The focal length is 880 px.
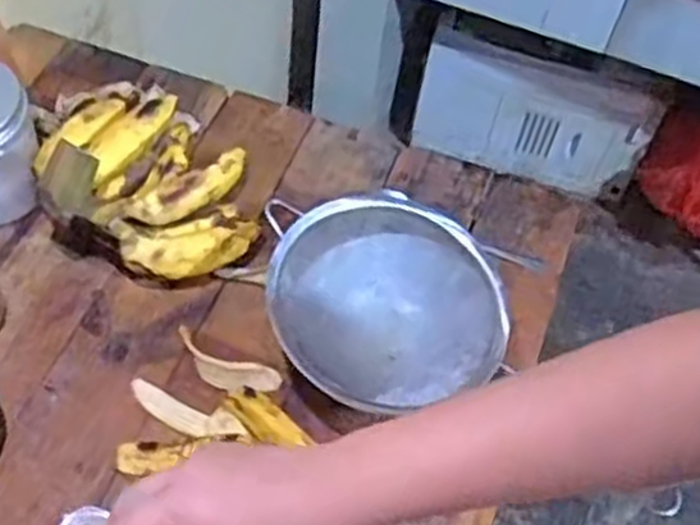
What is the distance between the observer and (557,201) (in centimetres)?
79.8

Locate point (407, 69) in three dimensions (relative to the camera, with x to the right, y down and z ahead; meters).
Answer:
(0.109, -0.364, 1.663)

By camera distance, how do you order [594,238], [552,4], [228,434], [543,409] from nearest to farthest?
[543,409] < [228,434] < [552,4] < [594,238]

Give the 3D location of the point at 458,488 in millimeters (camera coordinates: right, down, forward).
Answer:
(52, 108, 421)

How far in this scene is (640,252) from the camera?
1774 millimetres

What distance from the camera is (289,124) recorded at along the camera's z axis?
2.684ft

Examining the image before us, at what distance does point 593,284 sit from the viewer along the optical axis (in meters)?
1.662

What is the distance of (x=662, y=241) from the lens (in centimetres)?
179.4

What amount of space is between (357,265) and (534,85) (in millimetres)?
1108

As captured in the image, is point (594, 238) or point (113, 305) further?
point (594, 238)

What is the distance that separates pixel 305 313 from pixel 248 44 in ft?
3.593

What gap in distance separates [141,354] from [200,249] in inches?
3.66

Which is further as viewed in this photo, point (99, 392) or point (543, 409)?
point (99, 392)

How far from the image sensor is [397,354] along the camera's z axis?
66.8cm

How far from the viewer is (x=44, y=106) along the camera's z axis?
79.3 cm

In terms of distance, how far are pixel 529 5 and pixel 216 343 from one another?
0.963 metres

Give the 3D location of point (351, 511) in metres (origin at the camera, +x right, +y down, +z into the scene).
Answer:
(0.001, 0.120, 0.423)

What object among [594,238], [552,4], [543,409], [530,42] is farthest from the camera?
[594,238]

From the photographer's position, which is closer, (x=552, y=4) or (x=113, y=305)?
(x=113, y=305)

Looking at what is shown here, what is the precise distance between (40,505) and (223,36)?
3.926 feet

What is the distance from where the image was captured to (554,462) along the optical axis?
414 millimetres

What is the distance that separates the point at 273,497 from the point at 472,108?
140.3 centimetres

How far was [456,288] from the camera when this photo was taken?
2.198 feet
